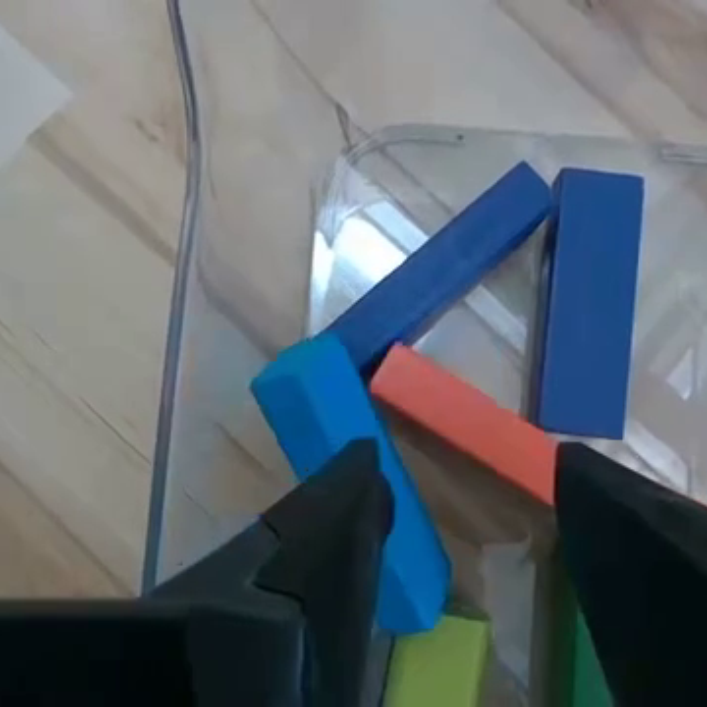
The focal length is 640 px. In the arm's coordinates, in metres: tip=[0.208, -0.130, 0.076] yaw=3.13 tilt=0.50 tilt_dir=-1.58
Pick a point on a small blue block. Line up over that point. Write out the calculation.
Small blue block: at (596, 226)
Going straight down, the gripper lands at: (448, 460)
Error right in the image ≈ 0.040 m
Error up in the image ≈ 0.064 m
Image right, in the arm's axes = (cos(yaw), sin(yaw)) = (cos(3.13), sin(3.13)) = (-1.000, 0.012)
Image up, in the arm's axes = (-sin(yaw), cos(yaw)) = (-0.012, -1.000)
Move = error right · image right + error up · image up = 0.040 · (-1.000, 0.012) + 0.064 · (-0.012, -1.000) = (-0.041, -0.064) m
Target = tip + move = (0.208, -0.130) + (-0.041, -0.064) = (0.167, -0.194) m
Distance to move = √((-0.041)² + (-0.064)²) = 0.076 m
Lined up before the move (within 0.02 m)? 0.076 ≥ 0.02, so no
